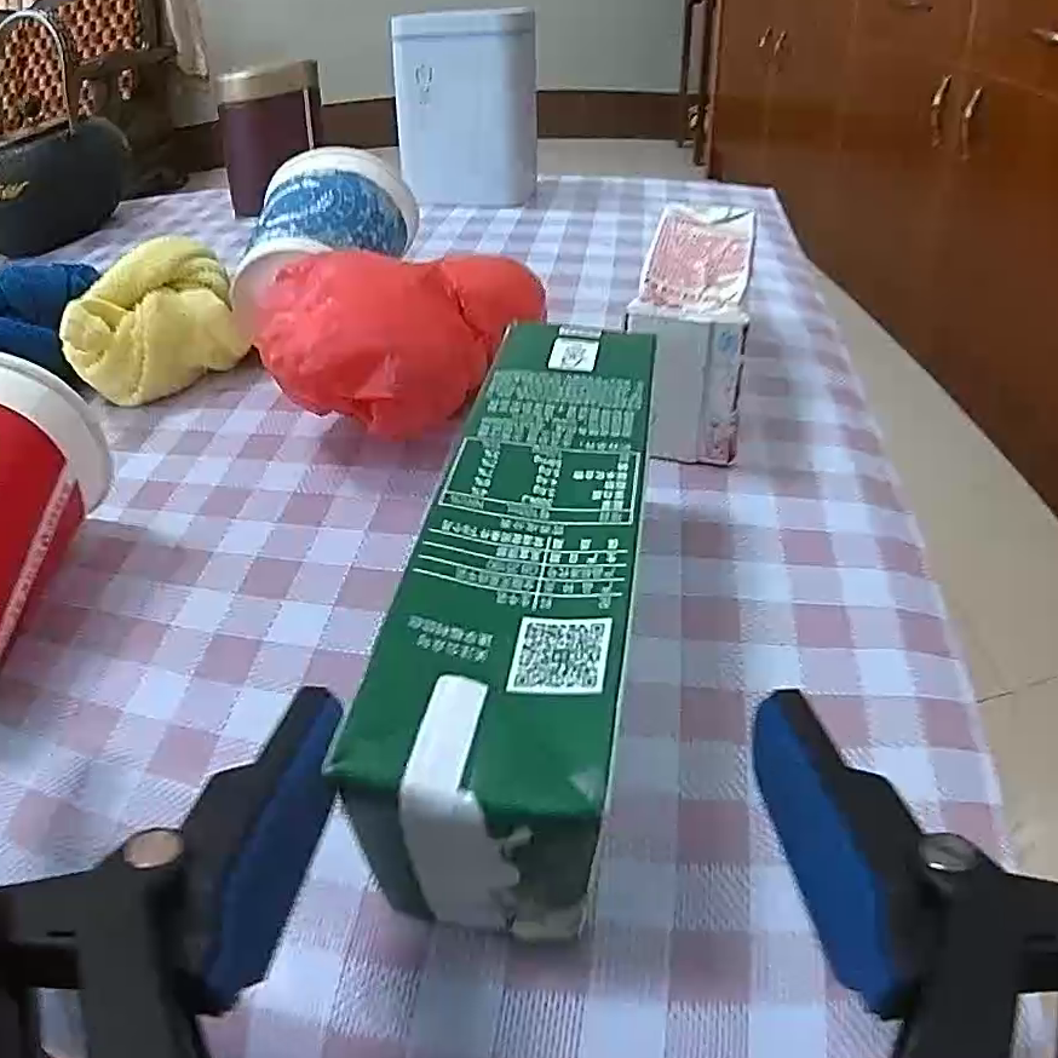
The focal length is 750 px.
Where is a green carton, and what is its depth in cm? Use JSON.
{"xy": [467, 762], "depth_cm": 9.2}
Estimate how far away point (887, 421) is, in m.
1.080
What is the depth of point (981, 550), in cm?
85.7
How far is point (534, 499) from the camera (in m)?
0.132
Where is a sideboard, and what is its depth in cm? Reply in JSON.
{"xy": [978, 183], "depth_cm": 95.0}
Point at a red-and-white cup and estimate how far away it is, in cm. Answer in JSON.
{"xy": [4, 461], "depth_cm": 15.3}
